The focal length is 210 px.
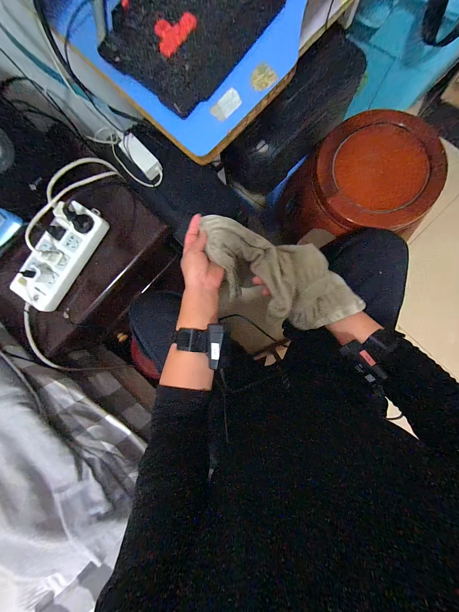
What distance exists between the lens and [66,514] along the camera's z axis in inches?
13.43

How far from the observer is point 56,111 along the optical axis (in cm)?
47.2

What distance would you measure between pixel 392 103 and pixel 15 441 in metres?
1.291

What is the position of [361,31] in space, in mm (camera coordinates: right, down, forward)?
(355, -736, 573)

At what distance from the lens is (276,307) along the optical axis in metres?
0.387

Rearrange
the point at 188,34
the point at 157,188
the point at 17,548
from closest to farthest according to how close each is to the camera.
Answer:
the point at 188,34 < the point at 17,548 < the point at 157,188

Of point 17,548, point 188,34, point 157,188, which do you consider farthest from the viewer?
point 157,188

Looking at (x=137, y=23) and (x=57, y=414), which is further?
(x=57, y=414)

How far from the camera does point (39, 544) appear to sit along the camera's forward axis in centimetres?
33.3

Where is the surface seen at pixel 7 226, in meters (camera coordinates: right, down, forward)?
(-0.475, -0.170, 0.457)

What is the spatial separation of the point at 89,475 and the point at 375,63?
1.229 m

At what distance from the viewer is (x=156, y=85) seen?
26.5 cm

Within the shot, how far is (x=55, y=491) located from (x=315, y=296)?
54.9 centimetres

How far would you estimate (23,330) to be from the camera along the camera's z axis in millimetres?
460

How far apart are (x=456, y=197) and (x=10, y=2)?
59.13 inches

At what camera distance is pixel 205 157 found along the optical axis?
271 mm

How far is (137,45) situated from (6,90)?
0.350 m

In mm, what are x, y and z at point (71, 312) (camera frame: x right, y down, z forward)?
(-345, 14, 468)

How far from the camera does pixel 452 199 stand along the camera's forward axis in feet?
3.151

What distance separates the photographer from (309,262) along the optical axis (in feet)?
1.222

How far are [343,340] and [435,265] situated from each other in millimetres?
1402

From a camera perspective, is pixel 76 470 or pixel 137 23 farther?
pixel 76 470
